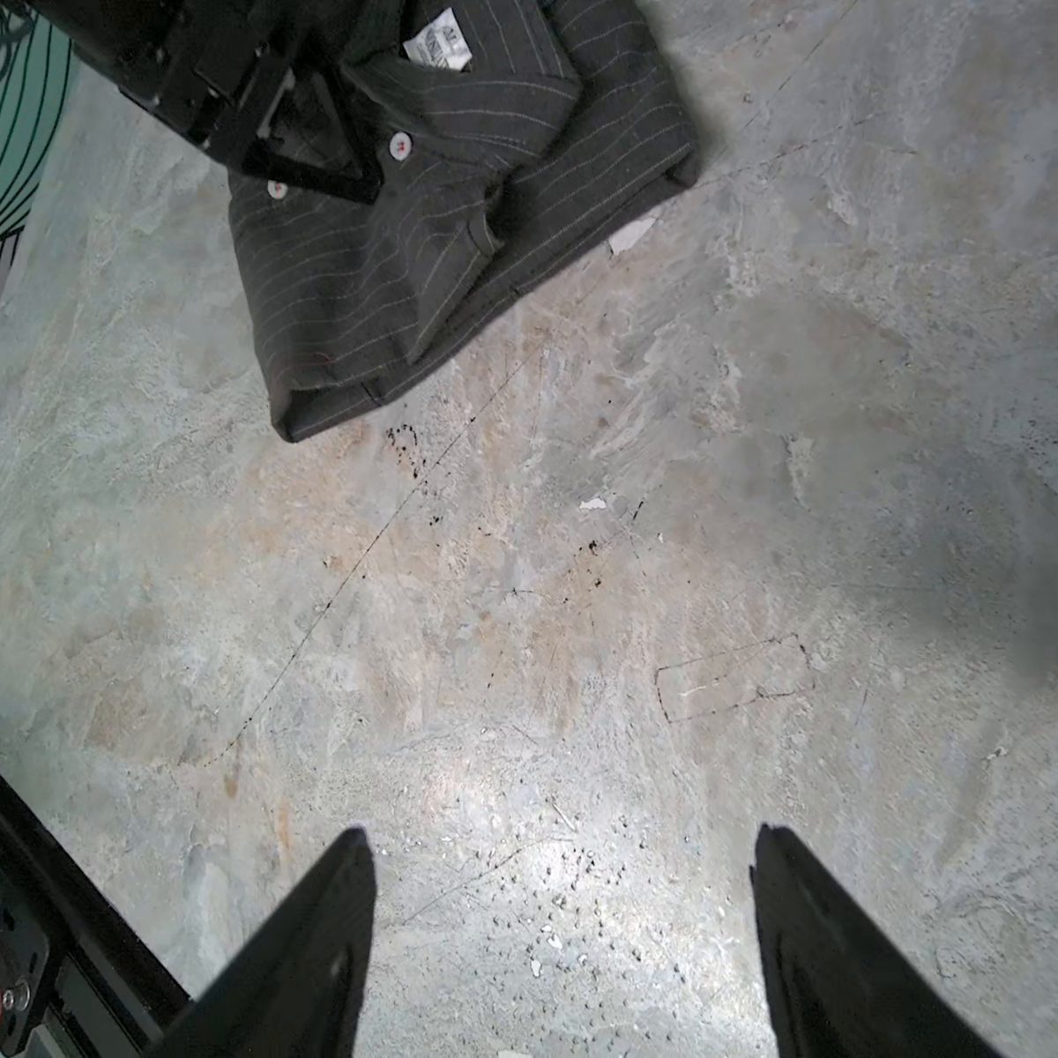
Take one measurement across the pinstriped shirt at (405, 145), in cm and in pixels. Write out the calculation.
Physical size ≈ 13.2 cm
Edge pixels: (343, 59), (516, 299)
Size in the image = √((516 - 343)² + (299 - 59)²) = 296 px
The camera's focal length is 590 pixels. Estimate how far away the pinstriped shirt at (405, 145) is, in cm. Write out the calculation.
Distance from the camera = focal length × physical size / size in the image = 590 × 13.2 / 296 = 26.3 cm
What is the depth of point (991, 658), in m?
0.18
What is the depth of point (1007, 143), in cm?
20.3
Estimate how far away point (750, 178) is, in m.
0.24
